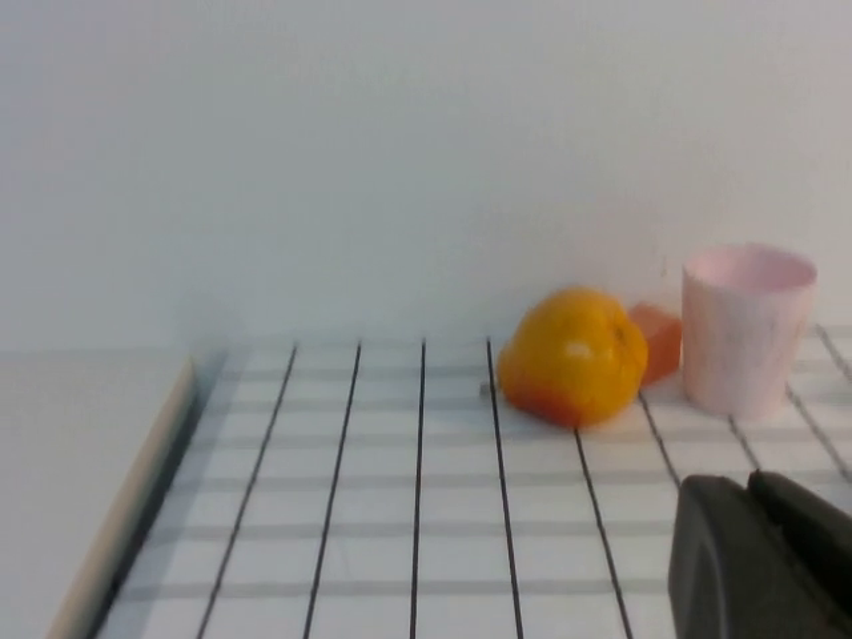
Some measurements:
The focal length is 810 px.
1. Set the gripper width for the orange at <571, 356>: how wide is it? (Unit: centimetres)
8.2 cm.
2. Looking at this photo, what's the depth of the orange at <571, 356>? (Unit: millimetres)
475 mm.
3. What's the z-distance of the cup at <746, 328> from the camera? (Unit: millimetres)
482 mm.
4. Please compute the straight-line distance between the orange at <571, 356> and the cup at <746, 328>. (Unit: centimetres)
10.5 cm.
